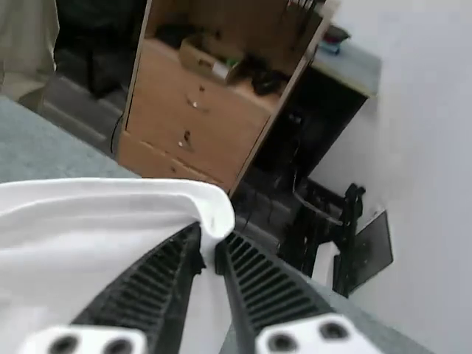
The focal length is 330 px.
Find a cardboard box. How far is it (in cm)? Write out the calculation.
Position in the image: (203, 54)
Endpoints: (181, 43), (238, 70)
Size in the image = sqrt((238 - 181)^2 + (70 - 43)^2) = 63 px
Actual size ≈ 18.1 cm
Depth = focal length * actual size / size in the image = 330 * 18.1 / 63 = 94.8 cm
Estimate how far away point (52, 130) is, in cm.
49.5
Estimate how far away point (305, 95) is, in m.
1.31
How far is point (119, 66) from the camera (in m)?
1.67
